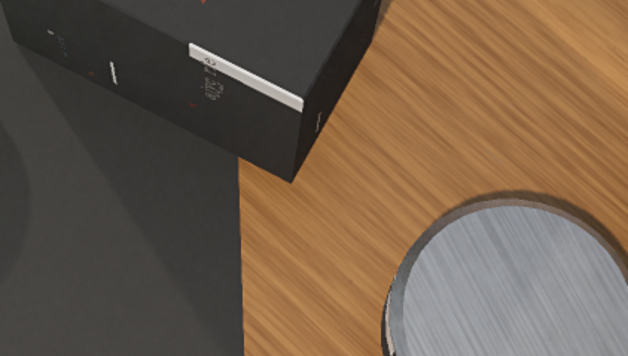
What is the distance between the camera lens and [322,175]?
0.507m

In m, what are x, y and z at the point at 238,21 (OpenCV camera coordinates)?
(-0.024, -0.050, 0.439)

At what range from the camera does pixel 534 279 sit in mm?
461

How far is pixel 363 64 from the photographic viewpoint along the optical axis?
0.523 metres

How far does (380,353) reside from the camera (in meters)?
0.485

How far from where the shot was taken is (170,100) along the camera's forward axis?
48.9cm

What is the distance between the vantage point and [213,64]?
44.0 centimetres

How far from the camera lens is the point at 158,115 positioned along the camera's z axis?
0.509 m

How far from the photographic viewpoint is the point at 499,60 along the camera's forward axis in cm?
52.7

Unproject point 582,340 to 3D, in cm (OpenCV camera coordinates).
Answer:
(8.8, 5.4, 45.5)

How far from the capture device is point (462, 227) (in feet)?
1.529
